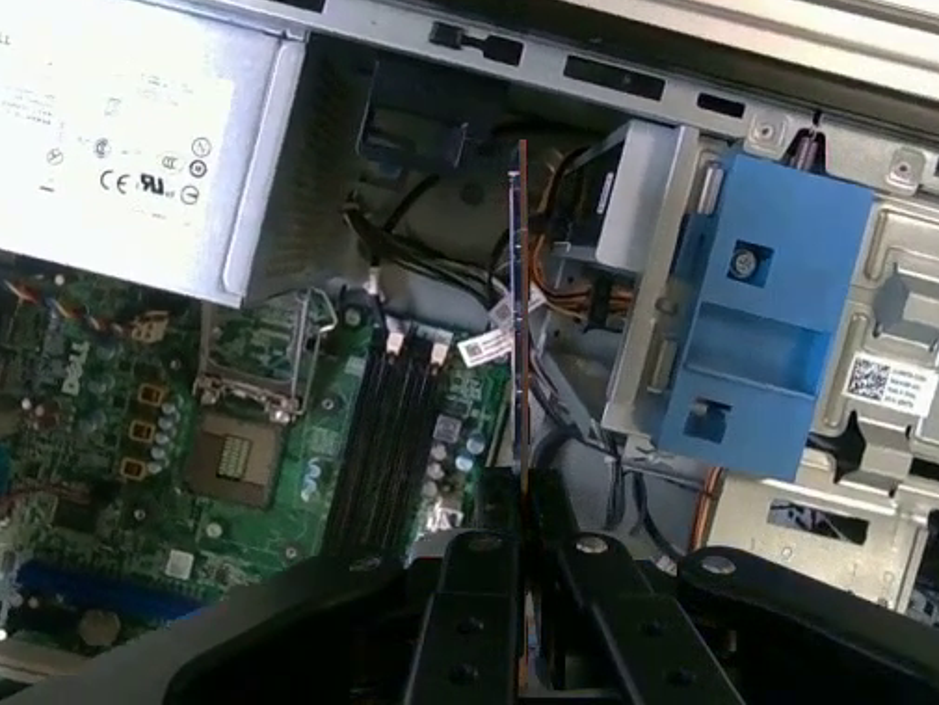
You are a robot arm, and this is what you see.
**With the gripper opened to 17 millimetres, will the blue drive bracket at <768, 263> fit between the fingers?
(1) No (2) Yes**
1

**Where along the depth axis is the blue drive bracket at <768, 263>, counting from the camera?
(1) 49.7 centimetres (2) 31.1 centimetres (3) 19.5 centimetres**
3

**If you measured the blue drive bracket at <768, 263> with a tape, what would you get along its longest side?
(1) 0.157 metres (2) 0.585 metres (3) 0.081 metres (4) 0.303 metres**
3

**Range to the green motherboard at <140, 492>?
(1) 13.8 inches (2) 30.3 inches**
1

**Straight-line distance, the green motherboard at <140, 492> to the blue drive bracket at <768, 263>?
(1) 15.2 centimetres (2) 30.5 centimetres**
2

